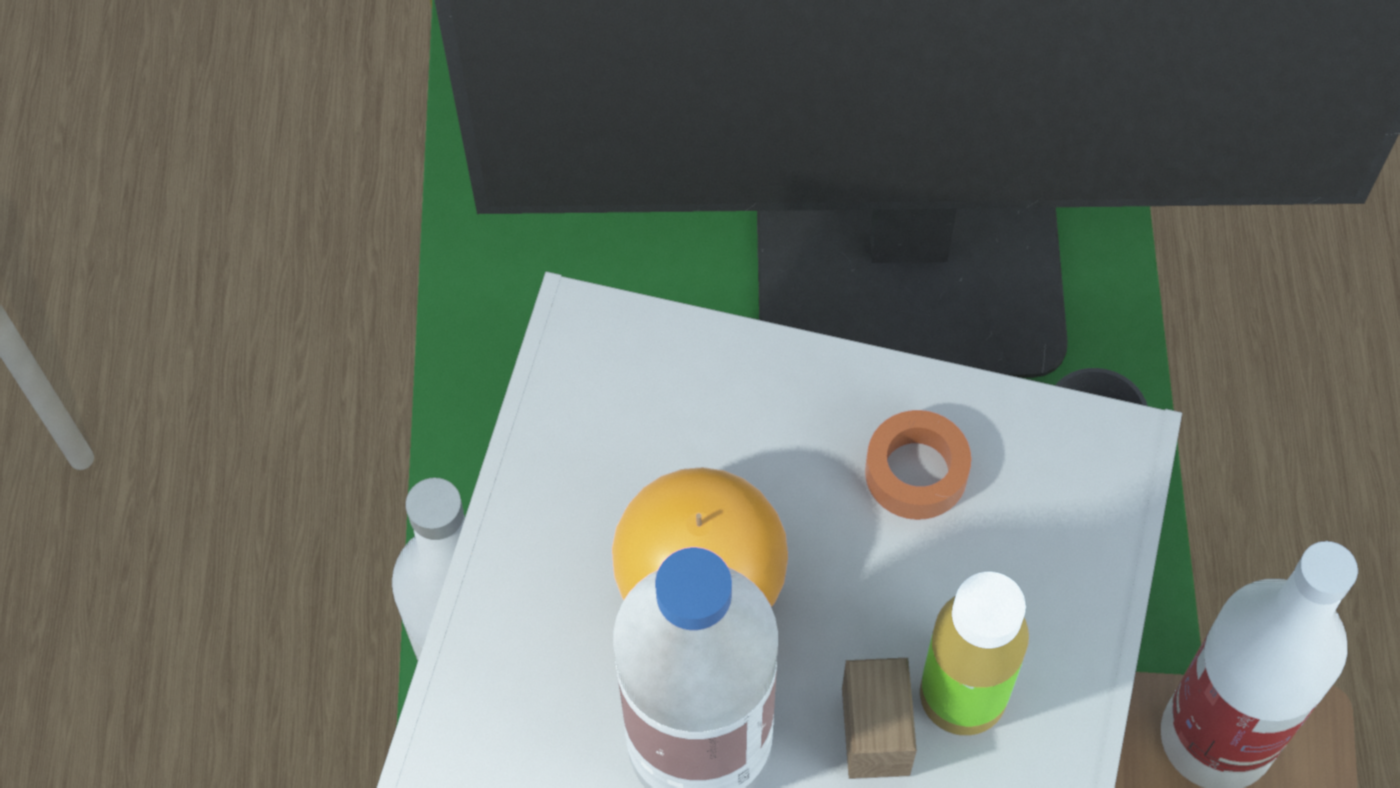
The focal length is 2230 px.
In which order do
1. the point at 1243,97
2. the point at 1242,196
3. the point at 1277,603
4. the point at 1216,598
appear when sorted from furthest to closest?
the point at 1216,598 > the point at 1242,196 > the point at 1243,97 > the point at 1277,603

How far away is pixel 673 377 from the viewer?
1140 millimetres

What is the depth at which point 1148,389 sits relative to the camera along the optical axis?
1.58 metres

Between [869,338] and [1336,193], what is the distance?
1.100 ft

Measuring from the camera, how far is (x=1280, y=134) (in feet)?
4.76

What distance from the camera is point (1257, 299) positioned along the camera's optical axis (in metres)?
2.63

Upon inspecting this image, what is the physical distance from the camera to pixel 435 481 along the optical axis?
1.23m

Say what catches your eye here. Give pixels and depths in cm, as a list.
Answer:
- bottle (975, 655): 97.0 cm

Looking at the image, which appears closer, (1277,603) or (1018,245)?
(1277,603)

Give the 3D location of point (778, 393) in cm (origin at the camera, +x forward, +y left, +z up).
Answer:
(113.5, -4.0, 0.0)

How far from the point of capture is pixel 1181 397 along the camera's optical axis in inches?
101.24

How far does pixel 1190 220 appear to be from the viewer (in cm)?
267.4

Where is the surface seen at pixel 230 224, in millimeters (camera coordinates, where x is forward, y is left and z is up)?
(2686, 566, 204)

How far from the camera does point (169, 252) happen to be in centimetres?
267.0

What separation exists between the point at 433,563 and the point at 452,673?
0.660ft

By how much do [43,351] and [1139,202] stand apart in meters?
1.53

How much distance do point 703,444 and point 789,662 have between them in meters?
0.12
